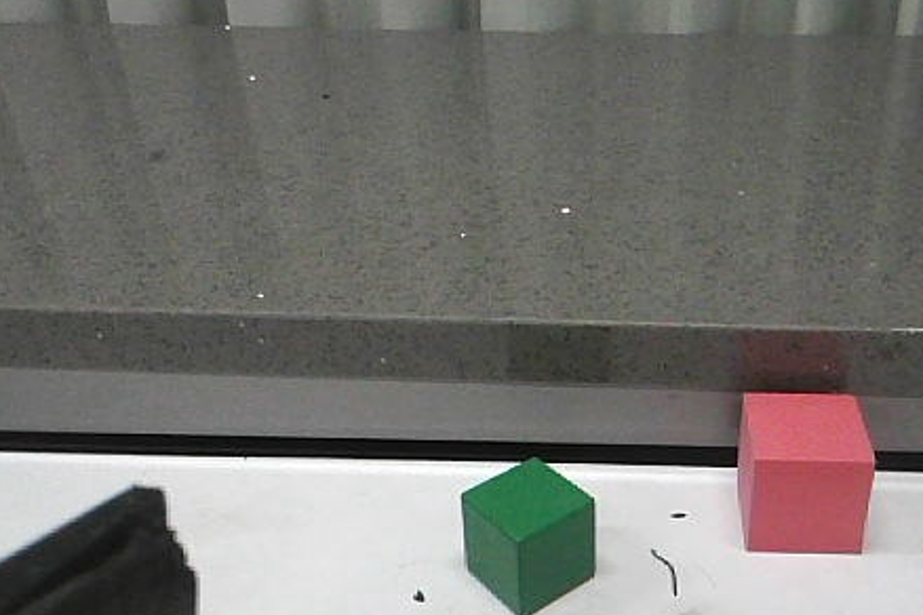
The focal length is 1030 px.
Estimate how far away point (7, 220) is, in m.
0.672
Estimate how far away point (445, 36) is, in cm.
108.6
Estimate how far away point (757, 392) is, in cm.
55.4
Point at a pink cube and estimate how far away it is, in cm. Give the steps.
Location: (806, 449)
Edge pixels: (806, 394), (806, 550)
Apparent size = 550 - 394 = 156 px
True size ≈ 8.0 cm
Depth = focal length · true size / apparent size = 1030 · 8.0 / 156 = 52.8 cm
